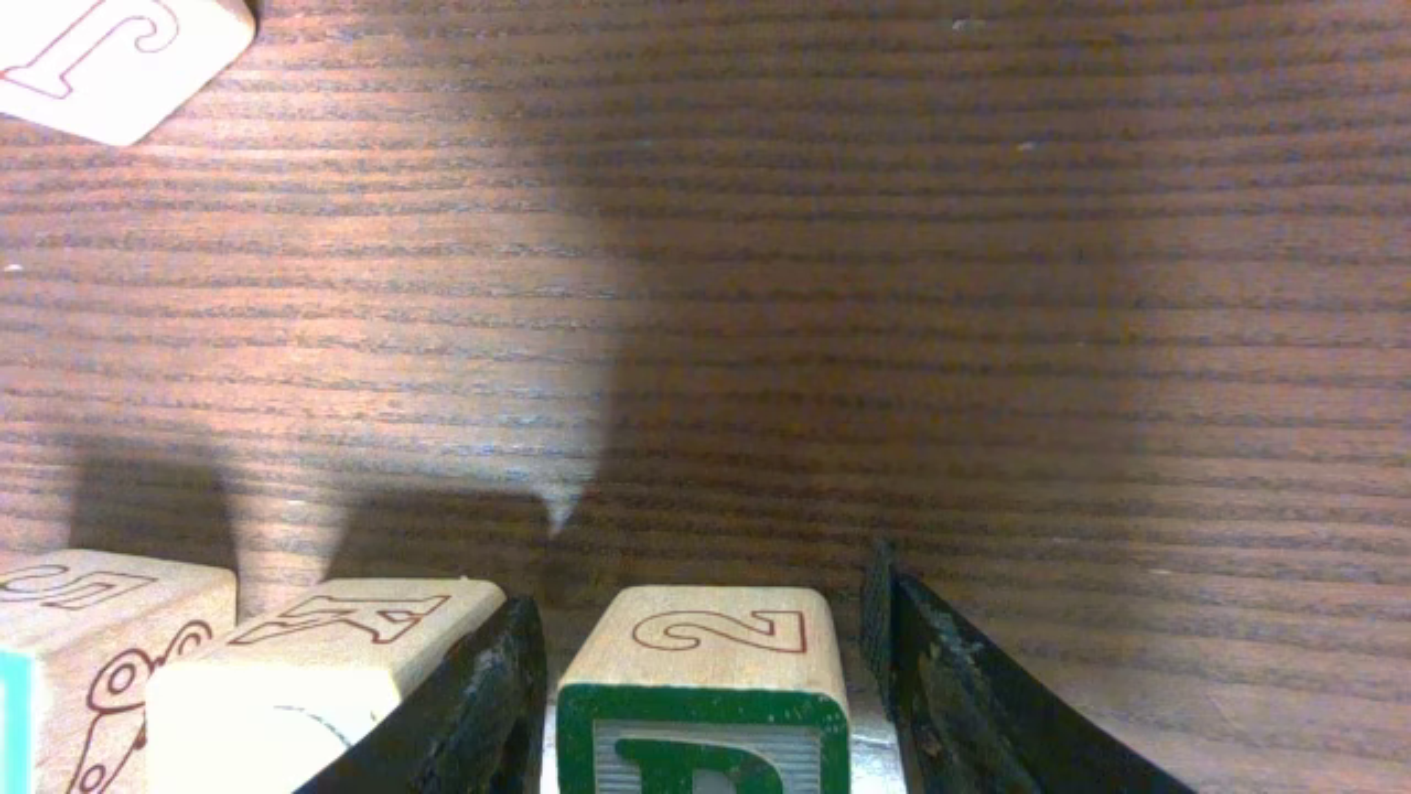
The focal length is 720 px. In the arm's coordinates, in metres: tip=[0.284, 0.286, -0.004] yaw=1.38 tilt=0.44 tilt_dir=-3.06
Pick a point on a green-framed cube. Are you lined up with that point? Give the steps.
Green-framed cube: at (702, 636)
Going straight down, the gripper lands at: (697, 656)
Offset right in the picture ≈ 0.002 m
Offset up in the picture ≈ 0.006 m
Picture right, in the arm's axes = (cos(yaw), sin(yaw)) = (cos(1.38), sin(1.38)) = (0.190, 0.982)
Picture up, in the arm's axes = (-sin(yaw), cos(yaw)) = (-0.982, 0.190)
Move = offset right × picture right + offset up × picture up = 0.002 × (0.190, 0.982) + 0.006 × (-0.982, 0.190) = (-0.006, 0.003) m
Target = tip + move = (0.284, 0.286) + (-0.006, 0.003) = (0.278, 0.289) m
Length of the move = √((-0.006)² + 0.003²) = 0.007 m
Lined up (within 0.02 m)? 0.007 < 0.02, so yes
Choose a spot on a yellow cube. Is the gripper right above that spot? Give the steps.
Yellow cube: at (311, 649)
Going straight down, the gripper lands at: (697, 656)
Offset right in the picture ≈ -0.042 m
Offset up in the picture ≈ 0.005 m
Picture right, in the arm's axes = (cos(yaw), sin(yaw)) = (cos(1.38), sin(1.38)) = (0.190, 0.982)
Picture up, in the arm's axes = (-sin(yaw), cos(yaw)) = (-0.982, 0.190)
Move = offset right × picture right + offset up × picture up = -0.042 × (0.190, 0.982) + 0.005 × (-0.982, 0.190) = (-0.013, -0.040) m
Target = tip + move = (0.284, 0.286) + (-0.013, -0.040) = (0.271, 0.246) m
Length of the move = √((-0.013)² + (-0.040)²) = 0.042 m
Lined up (within 0.02 m)? 0.042 ≥ 0.02, so no
